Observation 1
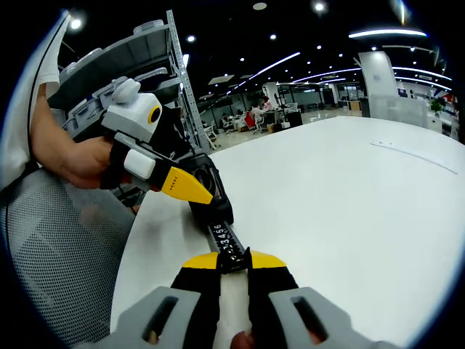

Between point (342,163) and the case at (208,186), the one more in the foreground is the case at (208,186).
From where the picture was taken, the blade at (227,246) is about 129 mm away.
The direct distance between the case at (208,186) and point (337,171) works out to 212 mm.
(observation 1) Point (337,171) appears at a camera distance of 221 mm.
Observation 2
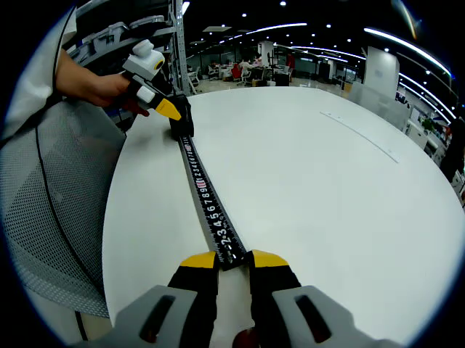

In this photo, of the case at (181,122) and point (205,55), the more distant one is point (205,55).
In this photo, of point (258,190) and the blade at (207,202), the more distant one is point (258,190).
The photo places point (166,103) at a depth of 231 mm.
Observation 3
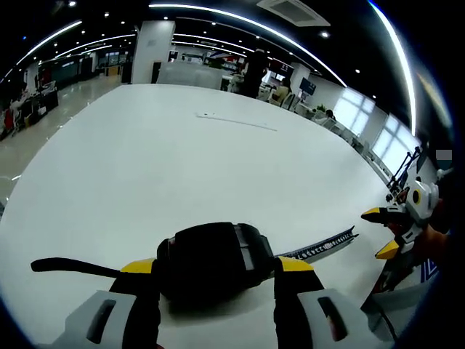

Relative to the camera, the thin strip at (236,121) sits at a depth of 450 mm.
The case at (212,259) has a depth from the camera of 82 mm.
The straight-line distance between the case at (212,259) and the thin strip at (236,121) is 442 mm.
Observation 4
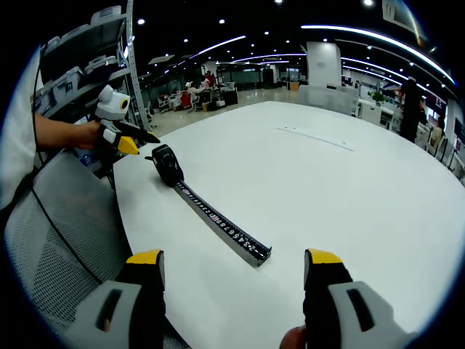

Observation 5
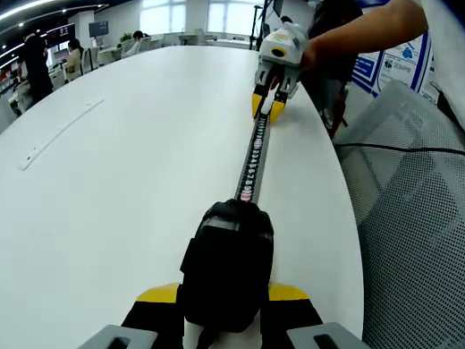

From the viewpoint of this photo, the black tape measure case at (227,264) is 87 mm away.
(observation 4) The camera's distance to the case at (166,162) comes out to 309 mm.
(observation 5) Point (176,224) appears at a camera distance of 183 mm.
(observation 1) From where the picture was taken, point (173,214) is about 245 mm away.
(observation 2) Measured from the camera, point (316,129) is 309 mm away.
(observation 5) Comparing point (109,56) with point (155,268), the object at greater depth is point (109,56).
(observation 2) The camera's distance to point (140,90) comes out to 200 mm.
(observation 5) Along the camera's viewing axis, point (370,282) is 156 mm out.
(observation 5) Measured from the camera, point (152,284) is 136 mm away.
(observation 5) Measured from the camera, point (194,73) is 590 mm away.
